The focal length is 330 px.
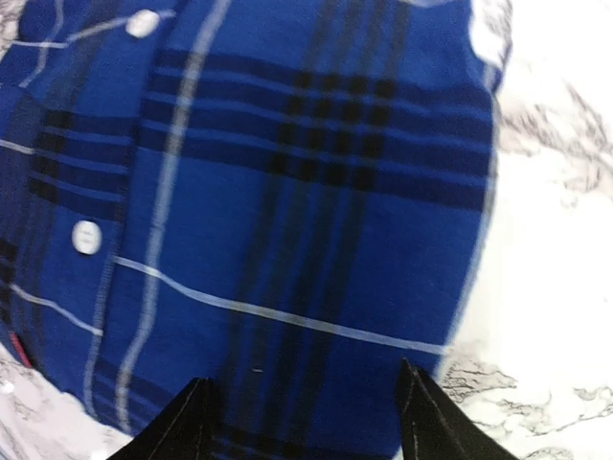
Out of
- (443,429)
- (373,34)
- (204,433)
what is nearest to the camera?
(443,429)

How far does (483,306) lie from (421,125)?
0.08m

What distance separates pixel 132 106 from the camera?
12.7 centimetres

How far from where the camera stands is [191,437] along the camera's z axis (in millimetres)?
73

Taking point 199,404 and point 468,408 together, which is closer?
point 199,404

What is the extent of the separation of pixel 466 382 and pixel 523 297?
0.151 ft

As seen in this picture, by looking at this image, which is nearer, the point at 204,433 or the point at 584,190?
the point at 204,433

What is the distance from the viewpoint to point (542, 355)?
11.9 cm

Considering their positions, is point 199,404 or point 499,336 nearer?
point 199,404

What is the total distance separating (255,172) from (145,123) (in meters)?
0.06

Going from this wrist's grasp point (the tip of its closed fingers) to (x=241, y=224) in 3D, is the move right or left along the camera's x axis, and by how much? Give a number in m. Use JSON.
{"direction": "left", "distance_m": 0.022}

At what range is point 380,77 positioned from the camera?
11.3 cm

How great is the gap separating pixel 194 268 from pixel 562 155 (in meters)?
0.18

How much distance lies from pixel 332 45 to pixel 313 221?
7.0 cm

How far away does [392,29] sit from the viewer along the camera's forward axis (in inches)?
4.47

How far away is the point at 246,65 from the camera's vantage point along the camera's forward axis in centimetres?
11.9

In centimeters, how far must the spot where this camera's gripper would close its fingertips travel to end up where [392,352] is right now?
3.6

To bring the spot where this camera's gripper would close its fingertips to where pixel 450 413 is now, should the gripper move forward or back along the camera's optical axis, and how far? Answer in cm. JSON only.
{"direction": "back", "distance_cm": 2.9}

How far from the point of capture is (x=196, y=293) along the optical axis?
12.1 centimetres

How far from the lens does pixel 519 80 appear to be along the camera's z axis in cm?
12.7

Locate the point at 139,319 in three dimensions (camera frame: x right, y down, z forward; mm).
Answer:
(-68, 39, 126)

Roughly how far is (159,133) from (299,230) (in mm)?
71

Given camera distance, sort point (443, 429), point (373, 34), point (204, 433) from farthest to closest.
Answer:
1. point (373, 34)
2. point (204, 433)
3. point (443, 429)

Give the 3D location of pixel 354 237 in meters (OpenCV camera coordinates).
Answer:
(0.019, 0.003, 0.112)

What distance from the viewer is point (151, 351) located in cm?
12.4

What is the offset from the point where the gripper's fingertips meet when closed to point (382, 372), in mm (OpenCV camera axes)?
(29, 0, 14)

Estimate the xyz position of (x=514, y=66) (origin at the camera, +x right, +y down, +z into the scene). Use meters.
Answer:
(0.108, -0.081, 0.127)
